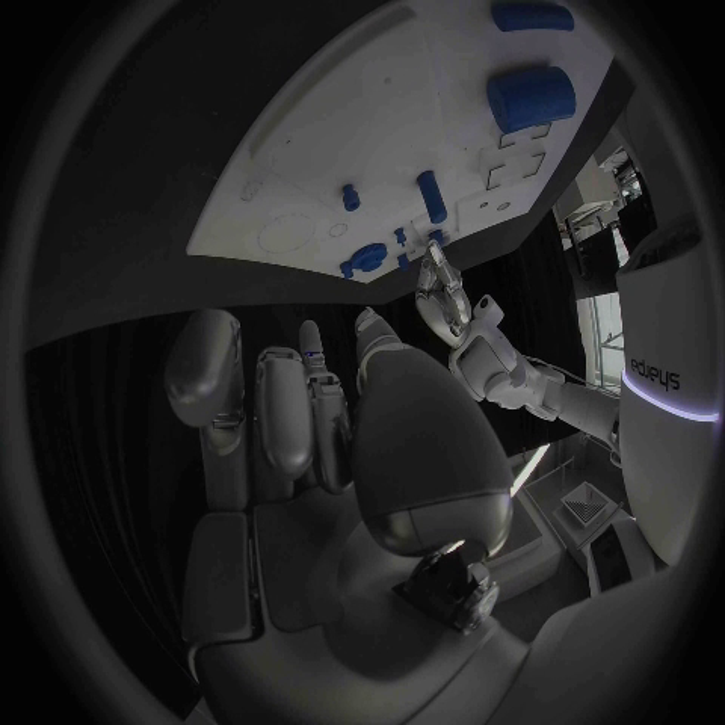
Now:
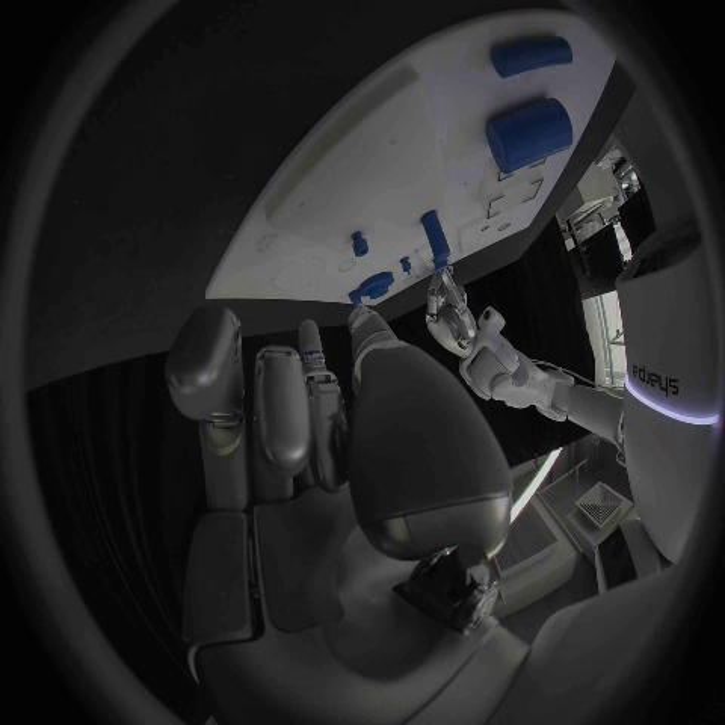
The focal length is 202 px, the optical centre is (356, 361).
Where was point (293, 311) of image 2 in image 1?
[281, 281]
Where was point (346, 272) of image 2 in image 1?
[337, 238]
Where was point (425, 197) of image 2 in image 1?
[422, 154]
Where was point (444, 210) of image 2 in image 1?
[442, 176]
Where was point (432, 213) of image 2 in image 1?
[430, 174]
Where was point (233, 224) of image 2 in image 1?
[216, 168]
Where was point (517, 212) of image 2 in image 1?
[517, 190]
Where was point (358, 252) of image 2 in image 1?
[349, 206]
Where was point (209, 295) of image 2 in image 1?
[190, 251]
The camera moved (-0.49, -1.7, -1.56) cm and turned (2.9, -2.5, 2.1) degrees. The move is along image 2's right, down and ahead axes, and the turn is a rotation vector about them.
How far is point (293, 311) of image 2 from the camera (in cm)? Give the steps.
Match in image 1: (281, 281)
Lens distortion: too large to triangulate
Depth by eye ≈ 33.4 cm
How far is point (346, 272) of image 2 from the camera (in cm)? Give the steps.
Match in image 1: (337, 238)
Lens distortion: too large to triangulate
Depth by eye ≈ 26.3 cm
